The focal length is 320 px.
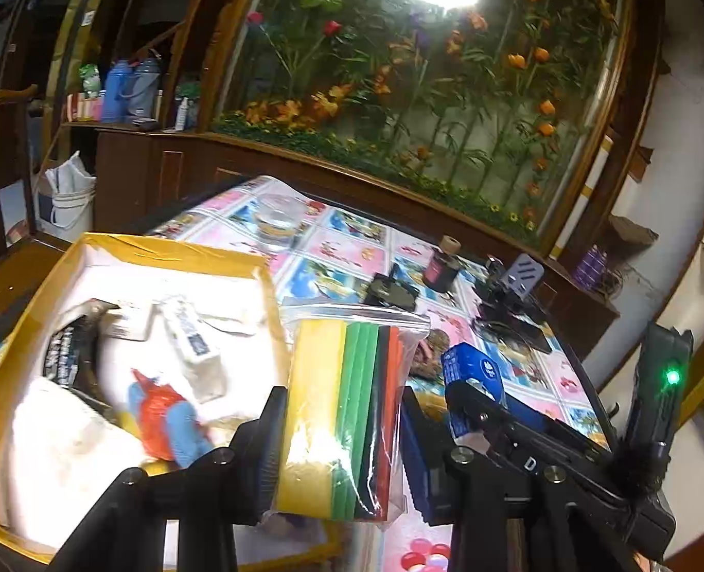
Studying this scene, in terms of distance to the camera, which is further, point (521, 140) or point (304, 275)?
point (521, 140)

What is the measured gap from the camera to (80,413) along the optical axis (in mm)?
122

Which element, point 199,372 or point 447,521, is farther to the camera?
point 199,372

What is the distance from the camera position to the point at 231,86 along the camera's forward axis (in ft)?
4.164

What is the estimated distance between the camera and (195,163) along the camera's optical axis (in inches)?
53.74

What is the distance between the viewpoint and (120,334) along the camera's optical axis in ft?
0.713

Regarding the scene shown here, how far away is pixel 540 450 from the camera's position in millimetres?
114

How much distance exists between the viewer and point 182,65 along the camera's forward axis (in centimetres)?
114.6

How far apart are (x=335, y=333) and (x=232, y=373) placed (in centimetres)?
18.0

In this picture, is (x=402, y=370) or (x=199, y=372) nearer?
(x=402, y=370)

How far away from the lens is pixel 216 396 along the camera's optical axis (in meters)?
0.226

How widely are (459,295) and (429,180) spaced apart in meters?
0.991

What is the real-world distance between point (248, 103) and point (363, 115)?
56.5 cm

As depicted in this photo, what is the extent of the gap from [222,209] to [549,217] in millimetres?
1557

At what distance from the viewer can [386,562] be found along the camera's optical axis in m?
0.157

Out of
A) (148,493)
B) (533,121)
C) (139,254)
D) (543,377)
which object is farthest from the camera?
(533,121)

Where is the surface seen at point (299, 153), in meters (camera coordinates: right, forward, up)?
(-0.236, 1.349, 0.610)

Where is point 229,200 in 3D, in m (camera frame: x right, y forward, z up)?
(-0.229, 0.551, 0.164)

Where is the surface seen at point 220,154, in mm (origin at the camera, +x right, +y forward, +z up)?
(-624, 1341, 648)

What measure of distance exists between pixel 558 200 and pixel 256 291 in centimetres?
161.3

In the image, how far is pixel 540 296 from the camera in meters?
1.442

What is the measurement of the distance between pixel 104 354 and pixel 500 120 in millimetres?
1637

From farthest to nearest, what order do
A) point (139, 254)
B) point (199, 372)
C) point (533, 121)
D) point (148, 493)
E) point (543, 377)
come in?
point (533, 121) → point (543, 377) → point (139, 254) → point (199, 372) → point (148, 493)
